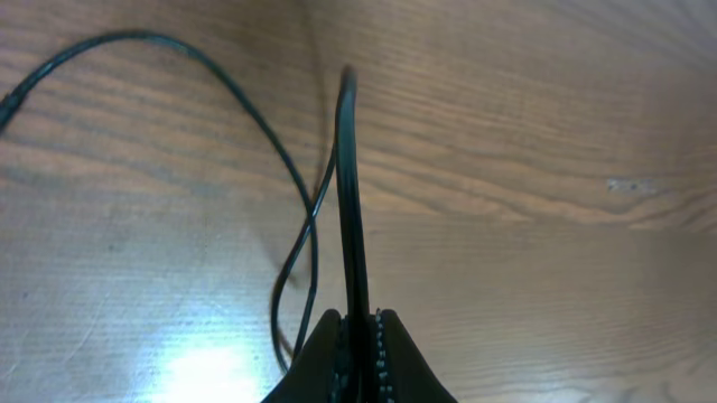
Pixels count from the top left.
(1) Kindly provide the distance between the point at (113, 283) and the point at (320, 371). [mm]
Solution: 202 mm
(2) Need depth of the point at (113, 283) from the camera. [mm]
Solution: 210 mm
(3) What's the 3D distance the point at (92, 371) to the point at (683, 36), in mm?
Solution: 629 mm
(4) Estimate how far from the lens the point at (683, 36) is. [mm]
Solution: 410 mm
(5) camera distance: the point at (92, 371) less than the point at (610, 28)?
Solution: yes
